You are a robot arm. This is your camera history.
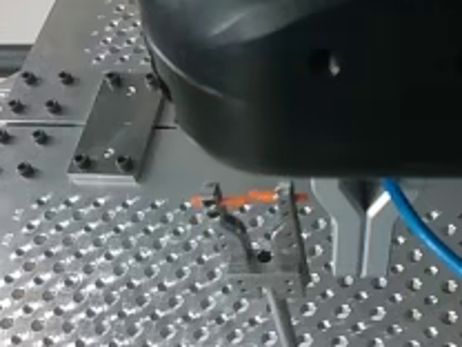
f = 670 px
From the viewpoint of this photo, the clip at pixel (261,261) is 26.7 centimetres away.
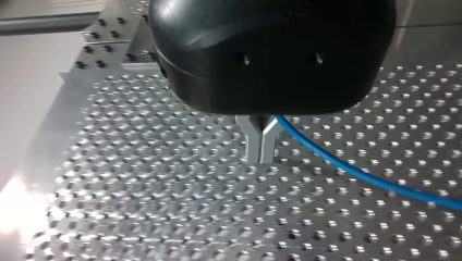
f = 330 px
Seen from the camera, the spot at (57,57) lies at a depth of 54.6 centimetres.
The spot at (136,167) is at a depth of 33.7 centimetres.
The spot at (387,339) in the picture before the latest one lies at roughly 36.1 centimetres from the camera.
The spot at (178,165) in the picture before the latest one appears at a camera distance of 47.3 centimetres.
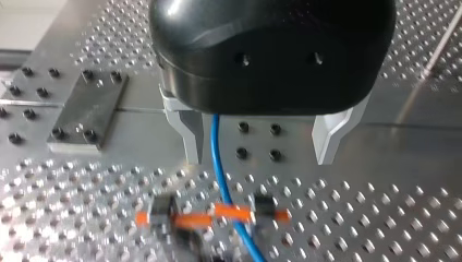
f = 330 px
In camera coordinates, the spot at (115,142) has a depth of 30.9 centimetres.
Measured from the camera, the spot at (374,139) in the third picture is 30.9 centimetres away.
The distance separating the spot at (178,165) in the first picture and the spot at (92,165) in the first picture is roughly 5.9 centimetres.
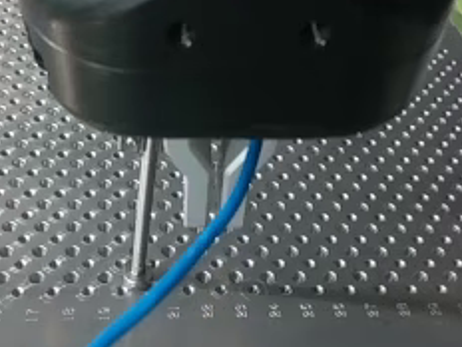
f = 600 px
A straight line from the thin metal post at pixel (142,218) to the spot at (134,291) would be 5.6 centimetres long.
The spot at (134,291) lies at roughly 35.1 centimetres from the camera.
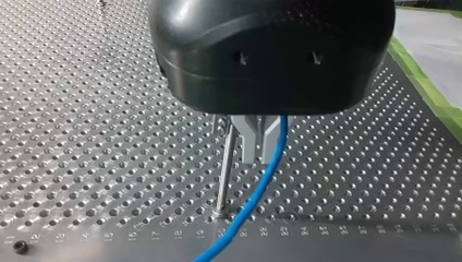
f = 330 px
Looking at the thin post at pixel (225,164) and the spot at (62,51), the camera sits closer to the thin post at pixel (225,164).
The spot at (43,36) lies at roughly 52.7 centimetres from the camera.
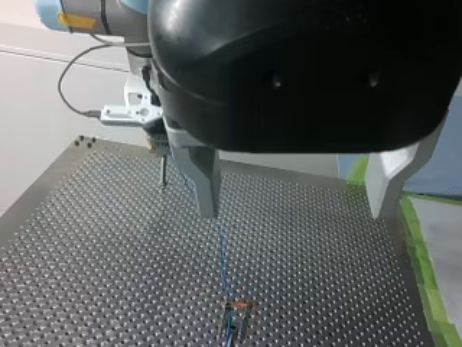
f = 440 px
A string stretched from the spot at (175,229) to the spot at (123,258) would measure 12.4 centimetres.
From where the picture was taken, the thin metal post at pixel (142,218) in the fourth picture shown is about 32.0 centimetres away.
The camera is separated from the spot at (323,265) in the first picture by 39.9 centimetres.
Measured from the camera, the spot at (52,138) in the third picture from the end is 43.6 centimetres away.
